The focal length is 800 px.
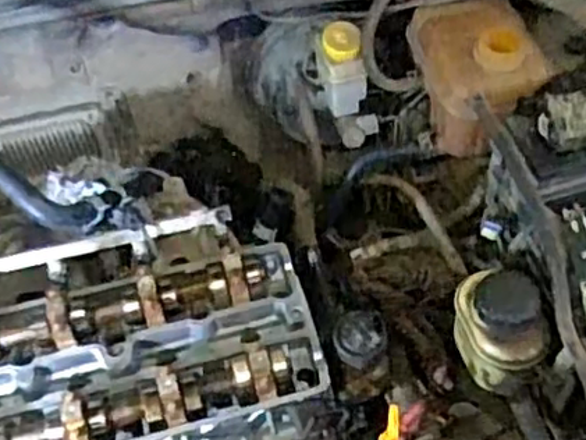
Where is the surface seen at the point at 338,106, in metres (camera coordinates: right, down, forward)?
(0.061, -0.148, 1.053)

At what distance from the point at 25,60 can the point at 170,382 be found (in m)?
0.464

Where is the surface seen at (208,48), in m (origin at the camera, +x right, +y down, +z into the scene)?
(-0.113, -0.232, 1.114)

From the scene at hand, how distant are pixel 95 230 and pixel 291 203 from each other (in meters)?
0.237

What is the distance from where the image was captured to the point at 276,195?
101.4cm

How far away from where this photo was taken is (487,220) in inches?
37.57

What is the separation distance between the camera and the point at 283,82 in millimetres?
1126

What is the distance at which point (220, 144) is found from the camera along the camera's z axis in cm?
122.0

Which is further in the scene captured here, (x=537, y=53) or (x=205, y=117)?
(x=205, y=117)

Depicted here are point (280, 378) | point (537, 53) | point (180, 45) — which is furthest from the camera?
point (180, 45)

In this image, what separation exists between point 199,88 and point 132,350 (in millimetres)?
428

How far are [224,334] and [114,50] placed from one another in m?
0.427

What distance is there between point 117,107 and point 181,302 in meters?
0.381

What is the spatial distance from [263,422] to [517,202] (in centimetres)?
37.8

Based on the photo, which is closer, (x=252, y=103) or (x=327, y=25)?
(x=327, y=25)

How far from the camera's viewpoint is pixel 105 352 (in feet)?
2.855

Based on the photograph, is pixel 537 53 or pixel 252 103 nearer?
pixel 537 53

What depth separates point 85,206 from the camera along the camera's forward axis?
0.862 meters

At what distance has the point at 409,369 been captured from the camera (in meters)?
0.992

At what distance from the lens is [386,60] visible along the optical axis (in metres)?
1.027

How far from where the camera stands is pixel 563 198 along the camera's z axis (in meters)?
0.876

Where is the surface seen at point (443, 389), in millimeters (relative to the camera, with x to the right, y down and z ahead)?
(186, 210, 979)

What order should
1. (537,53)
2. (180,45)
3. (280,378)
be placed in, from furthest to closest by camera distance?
(180,45)
(537,53)
(280,378)
